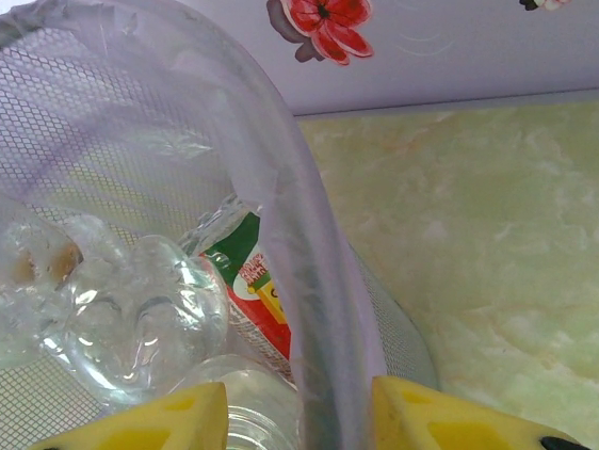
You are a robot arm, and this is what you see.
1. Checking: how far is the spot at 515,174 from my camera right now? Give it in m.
0.334 m
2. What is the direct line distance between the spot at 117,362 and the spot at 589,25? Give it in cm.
37.8 cm
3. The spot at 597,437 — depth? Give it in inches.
10.0 in
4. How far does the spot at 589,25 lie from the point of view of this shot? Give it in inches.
11.7 in
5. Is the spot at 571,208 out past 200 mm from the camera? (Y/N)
Y
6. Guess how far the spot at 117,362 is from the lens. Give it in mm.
219 mm
